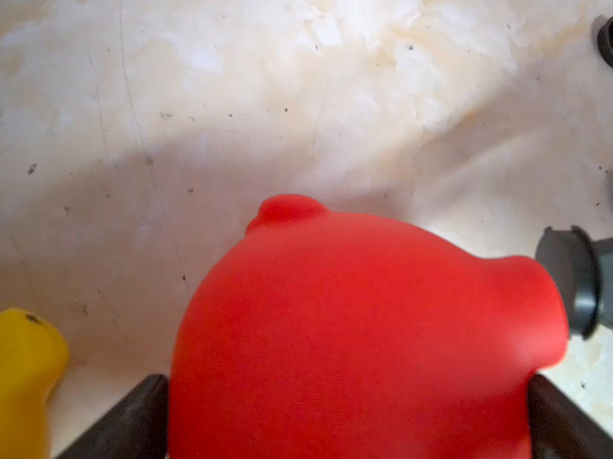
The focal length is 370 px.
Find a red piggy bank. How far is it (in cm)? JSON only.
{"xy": [363, 346], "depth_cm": 7.4}
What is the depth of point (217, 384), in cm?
7.5
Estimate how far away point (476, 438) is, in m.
0.07
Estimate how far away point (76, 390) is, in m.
0.14
